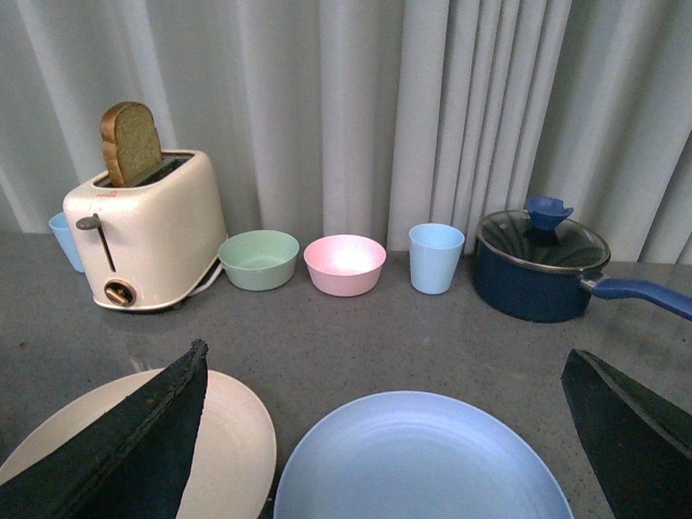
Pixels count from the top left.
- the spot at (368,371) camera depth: 488 millimetres
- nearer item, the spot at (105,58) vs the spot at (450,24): the spot at (450,24)
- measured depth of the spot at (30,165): 730 millimetres
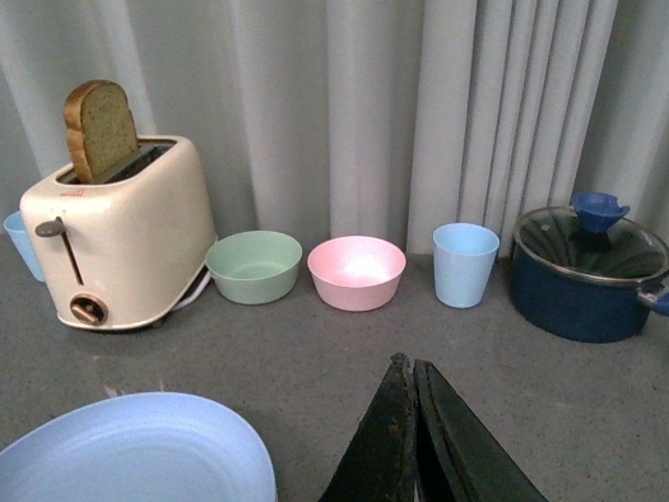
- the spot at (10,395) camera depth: 501 millimetres
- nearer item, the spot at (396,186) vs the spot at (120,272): the spot at (120,272)
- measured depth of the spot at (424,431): 76 millimetres
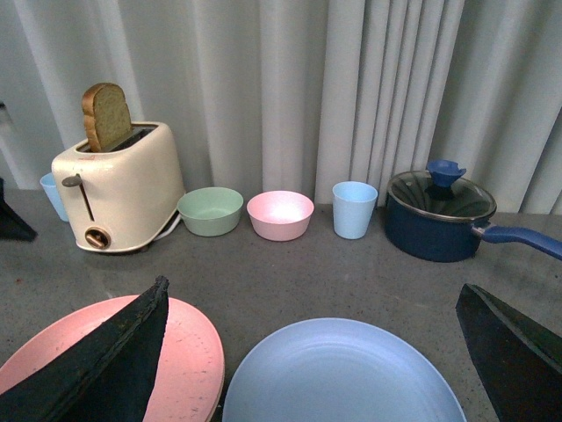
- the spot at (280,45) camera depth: 568 millimetres
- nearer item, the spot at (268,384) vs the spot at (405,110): the spot at (268,384)
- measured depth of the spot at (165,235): 621 millimetres
